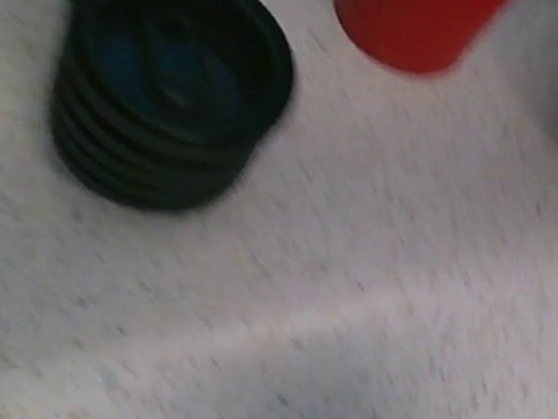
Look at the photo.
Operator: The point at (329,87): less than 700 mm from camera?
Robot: yep
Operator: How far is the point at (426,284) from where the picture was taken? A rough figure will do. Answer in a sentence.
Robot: The point at (426,284) lies at roughly 337 mm from the camera.
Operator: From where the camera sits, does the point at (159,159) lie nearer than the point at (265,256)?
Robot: yep
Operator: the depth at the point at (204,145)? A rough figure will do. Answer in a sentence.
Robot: The point at (204,145) has a depth from the camera of 266 mm.
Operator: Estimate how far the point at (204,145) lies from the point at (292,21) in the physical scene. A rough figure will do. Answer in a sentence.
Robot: The point at (204,145) lies at a distance from the point at (292,21) of about 150 mm.
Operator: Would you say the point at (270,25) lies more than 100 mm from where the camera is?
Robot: yep
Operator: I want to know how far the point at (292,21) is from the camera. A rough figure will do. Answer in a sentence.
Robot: In camera coordinates, the point at (292,21) has a depth of 387 mm.
